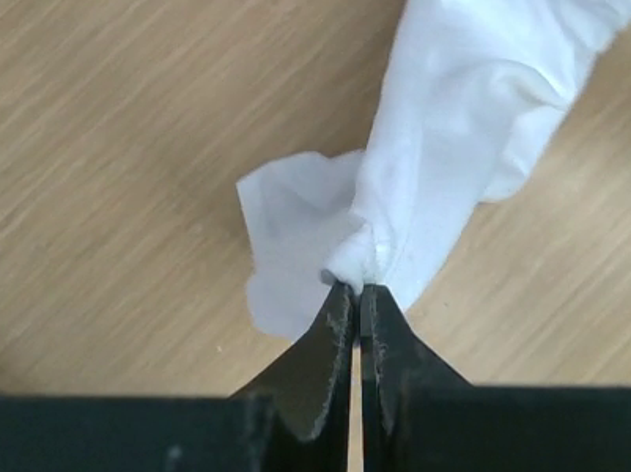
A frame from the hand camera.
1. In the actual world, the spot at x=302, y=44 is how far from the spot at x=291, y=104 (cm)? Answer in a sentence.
The distance separating the spot at x=302, y=44 and the spot at x=291, y=104 is roughly 5.0 centimetres.
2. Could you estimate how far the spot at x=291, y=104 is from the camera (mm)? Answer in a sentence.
The spot at x=291, y=104 lies at roughly 497 millimetres from the camera.
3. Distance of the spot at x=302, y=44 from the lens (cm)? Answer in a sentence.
The depth of the spot at x=302, y=44 is 49.7 centimetres.
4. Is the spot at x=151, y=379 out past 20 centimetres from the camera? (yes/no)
Yes
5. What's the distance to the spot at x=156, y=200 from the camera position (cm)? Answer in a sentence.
The camera sees the spot at x=156, y=200 at a depth of 50.1 centimetres.
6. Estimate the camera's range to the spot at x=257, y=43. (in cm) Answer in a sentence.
Relative to the camera, the spot at x=257, y=43 sits at a depth of 49.7 centimetres.
